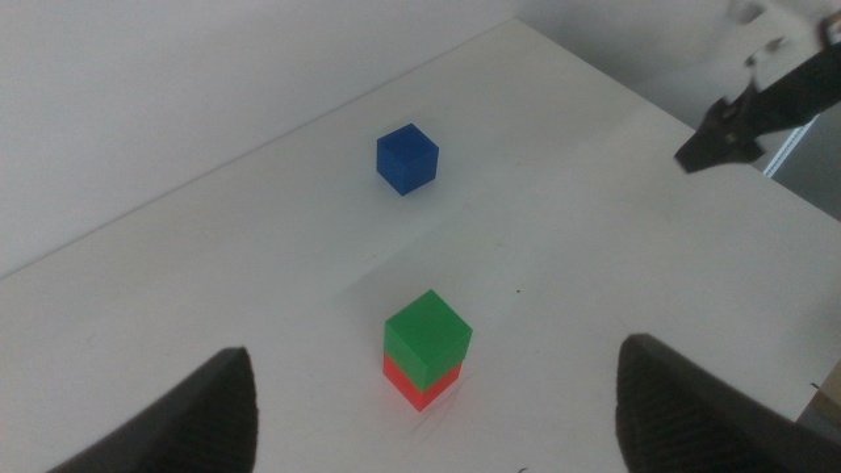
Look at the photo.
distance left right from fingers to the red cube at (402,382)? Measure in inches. 0.8 in left, approximately.
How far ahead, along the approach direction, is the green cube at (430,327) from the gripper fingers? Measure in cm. Looks like 32.2 cm.
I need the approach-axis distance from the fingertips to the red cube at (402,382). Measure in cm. Approx. 34.6 cm.
